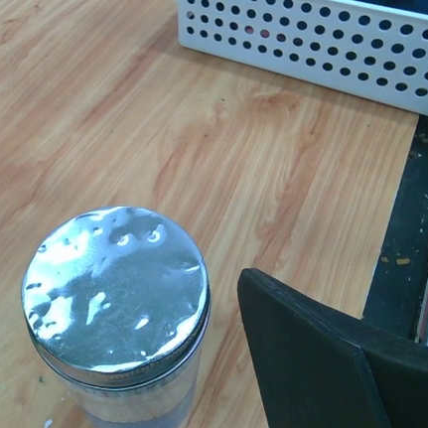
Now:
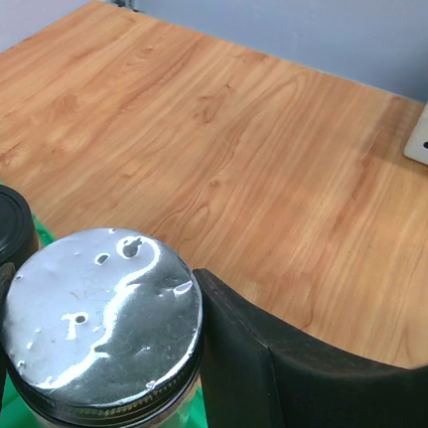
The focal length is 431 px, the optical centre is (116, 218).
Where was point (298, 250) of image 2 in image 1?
[43, 143]
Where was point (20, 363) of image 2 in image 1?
moved
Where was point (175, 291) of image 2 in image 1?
moved
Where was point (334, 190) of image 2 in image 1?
[99, 86]
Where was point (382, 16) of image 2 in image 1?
out of view
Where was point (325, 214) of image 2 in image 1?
[82, 108]
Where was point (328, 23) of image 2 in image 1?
out of view
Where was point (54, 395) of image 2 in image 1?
moved
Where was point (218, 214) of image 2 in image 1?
out of view
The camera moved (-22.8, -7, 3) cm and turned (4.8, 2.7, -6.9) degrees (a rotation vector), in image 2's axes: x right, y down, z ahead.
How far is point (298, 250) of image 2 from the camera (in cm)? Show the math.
Same point in image 1: (43, 143)
Lens distortion: small
Corrected for the turn = (43, 143) rotated by (-4.8, -2.7, 6.9) degrees = (30, 170)
Parallax in x = 30 − 298 = -268 px
Pixels from centre = 30 − 116 = -86 px
Depth = (focal length × move right − pixels from centre × move ahead) ÷ parallax = (431 × (-22.8) − (-86) × 3) ÷ (-268) = (-9826.8 − (-258)) ÷ (-268) = -9568.8 ÷ (-268) = 35.7 cm
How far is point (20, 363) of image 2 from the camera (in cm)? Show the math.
Same point in image 1: it moved, so can't triangulate
Depth by eye ≈ 10.4 cm
